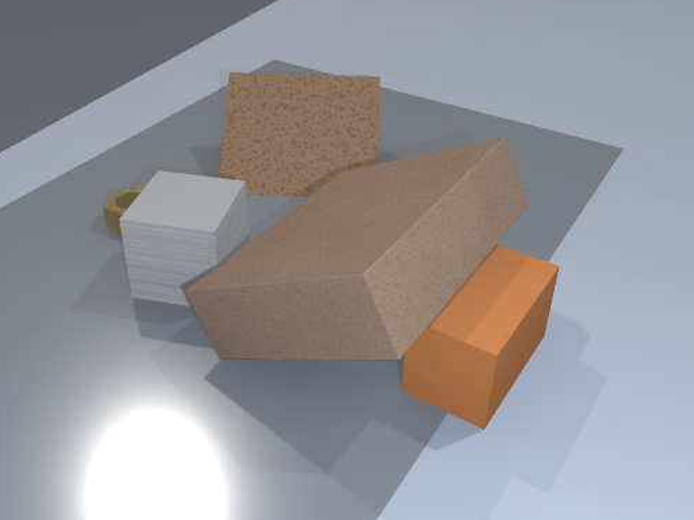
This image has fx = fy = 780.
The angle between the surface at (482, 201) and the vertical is 28°.
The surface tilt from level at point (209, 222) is 1°.
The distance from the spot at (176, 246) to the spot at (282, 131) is 6.6 in.
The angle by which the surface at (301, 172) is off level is 38°.
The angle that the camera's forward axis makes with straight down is 54°.
